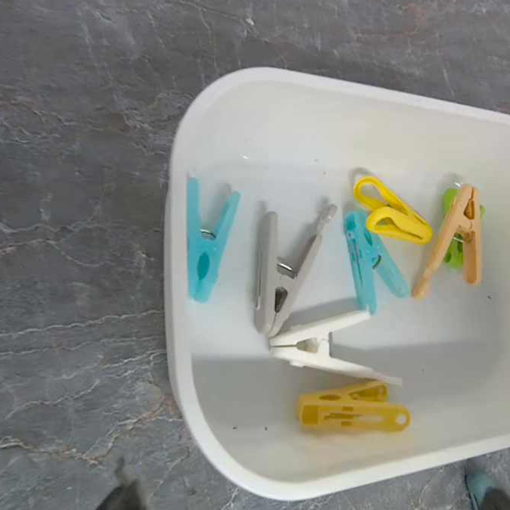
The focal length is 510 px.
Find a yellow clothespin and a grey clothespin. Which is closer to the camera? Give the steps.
Yellow clothespin: pixel (396, 220), depth ≈ 28.6 cm
Grey clothespin: pixel (280, 280), depth ≈ 25.4 cm
Comparison: 25.4 < 28.6
Closer to the camera: grey clothespin
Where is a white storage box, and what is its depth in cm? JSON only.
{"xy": [497, 349], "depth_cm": 32.8}
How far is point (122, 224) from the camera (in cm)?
24.0
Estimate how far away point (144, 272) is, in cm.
23.9
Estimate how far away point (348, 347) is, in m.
0.280
